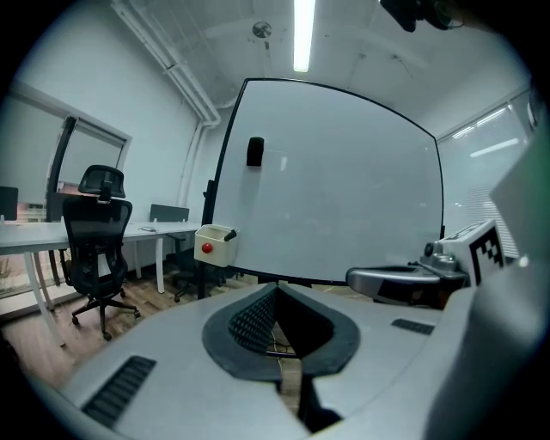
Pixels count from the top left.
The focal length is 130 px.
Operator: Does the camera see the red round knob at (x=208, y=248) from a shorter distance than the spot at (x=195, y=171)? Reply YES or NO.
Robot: YES
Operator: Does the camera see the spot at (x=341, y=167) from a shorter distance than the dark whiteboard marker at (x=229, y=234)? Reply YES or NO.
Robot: NO
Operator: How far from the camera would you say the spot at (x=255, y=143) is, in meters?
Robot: I'd say 0.416 meters.
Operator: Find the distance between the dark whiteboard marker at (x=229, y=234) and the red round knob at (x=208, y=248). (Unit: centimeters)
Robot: It's about 7.9 centimeters.
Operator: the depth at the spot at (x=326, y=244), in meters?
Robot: Roughly 0.443 meters from the viewpoint.
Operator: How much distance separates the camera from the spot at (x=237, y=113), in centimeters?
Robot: I'd say 45.7 centimeters.
